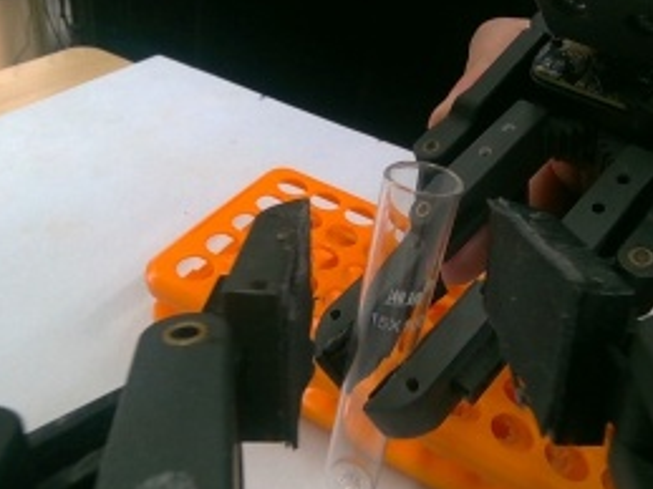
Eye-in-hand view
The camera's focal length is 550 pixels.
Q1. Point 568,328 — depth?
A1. ~71 millimetres.

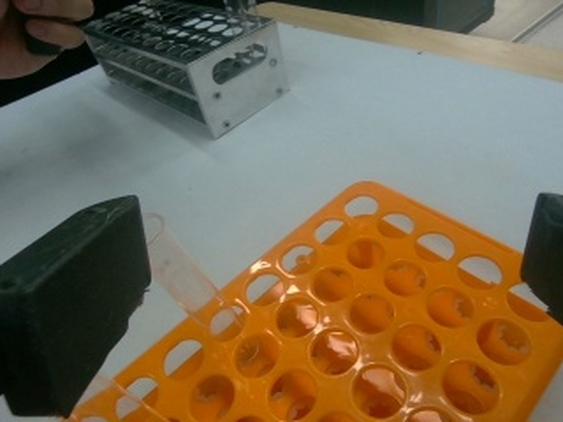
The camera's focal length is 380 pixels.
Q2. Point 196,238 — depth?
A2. ~281 millimetres.

